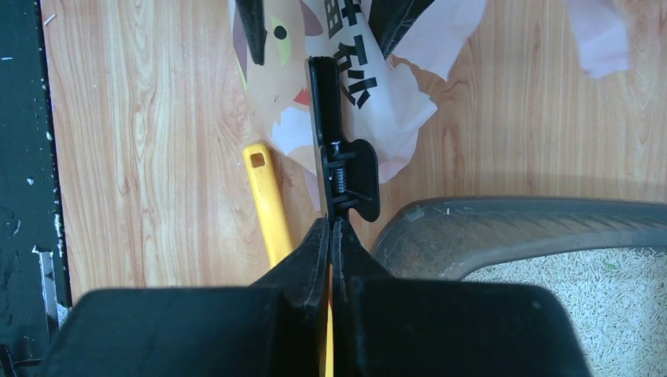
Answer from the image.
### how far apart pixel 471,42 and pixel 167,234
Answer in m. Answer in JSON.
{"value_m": 0.334}

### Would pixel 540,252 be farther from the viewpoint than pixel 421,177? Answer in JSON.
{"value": false}

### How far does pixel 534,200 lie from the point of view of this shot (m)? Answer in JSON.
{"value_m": 0.260}

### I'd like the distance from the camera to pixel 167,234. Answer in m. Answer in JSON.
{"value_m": 0.312}

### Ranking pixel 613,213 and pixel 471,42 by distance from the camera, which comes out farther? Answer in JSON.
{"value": "pixel 471,42"}

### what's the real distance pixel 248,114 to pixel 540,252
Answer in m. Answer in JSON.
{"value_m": 0.253}

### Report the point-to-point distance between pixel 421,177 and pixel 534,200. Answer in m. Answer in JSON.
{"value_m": 0.096}

